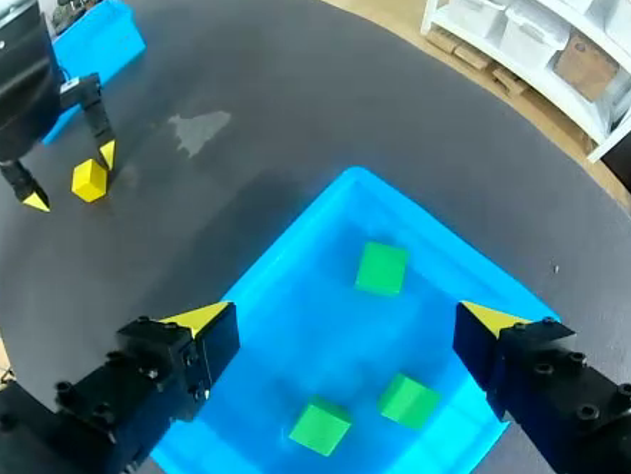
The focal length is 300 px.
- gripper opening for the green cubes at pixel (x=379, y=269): 0.030 m
